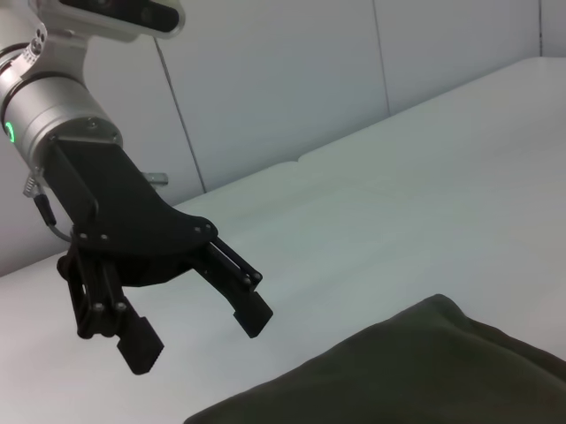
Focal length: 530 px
Measure the straight-line distance from the spot at (366,400) to the spot at (503,109). Report lengths in centimetres. Return JSON. -> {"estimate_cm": 65.2}
How far back from the lens is the spot at (41,246) in centimetres? Return JSON. -> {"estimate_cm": 79.5}
Is the distance from the camera to the spot at (366,400) greater than the distance to the spot at (158,95)? Return JSON. -> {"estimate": false}
